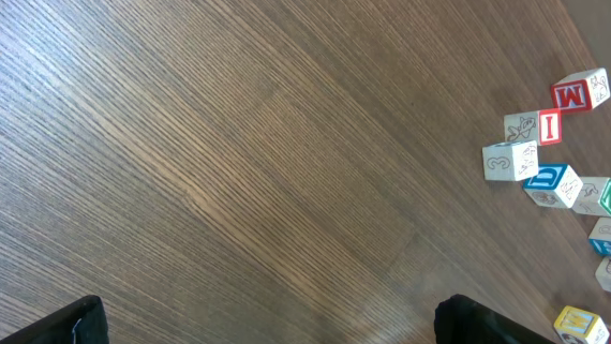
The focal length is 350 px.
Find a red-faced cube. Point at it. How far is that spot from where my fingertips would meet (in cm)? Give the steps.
Where the fingertips would meet: pixel (275, 313), depth ≈ 9.5 cm
Red-faced cube: pixel (580, 92), depth ≈ 32.3 cm
Forward = object depth - fingertip depth = 32.3 - 9.5 = 22.8 cm
Right of the fingertips ≈ 28.4 cm
Down from the fingertips ≈ -12.6 cm
Straight-line distance = sqrt(forward^2 + right^2 + down^2) = sqrt(22.8^2 + 28.4^2 + (-12.6)^2) = 38.5 cm
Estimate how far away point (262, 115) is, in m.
0.23
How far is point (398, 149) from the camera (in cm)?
27.8
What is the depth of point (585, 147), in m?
0.37
